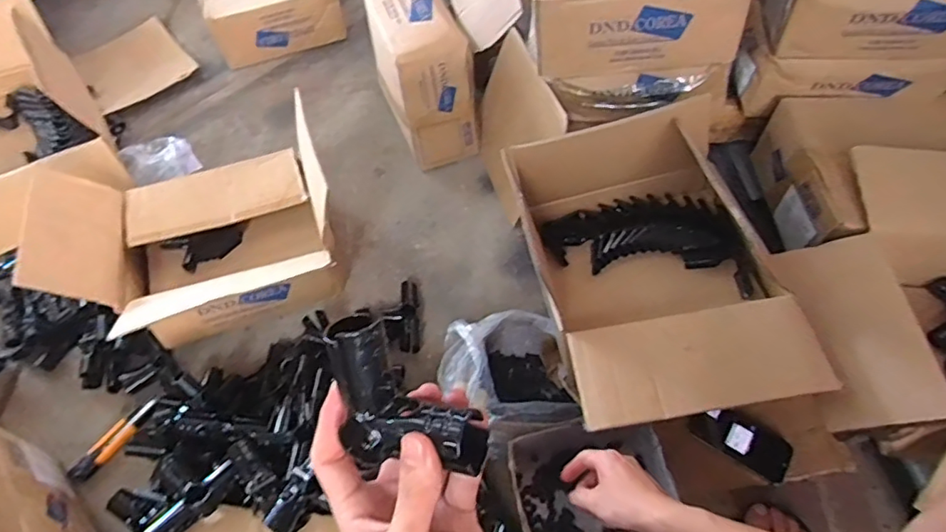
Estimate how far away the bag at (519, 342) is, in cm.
85.0
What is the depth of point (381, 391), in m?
0.265
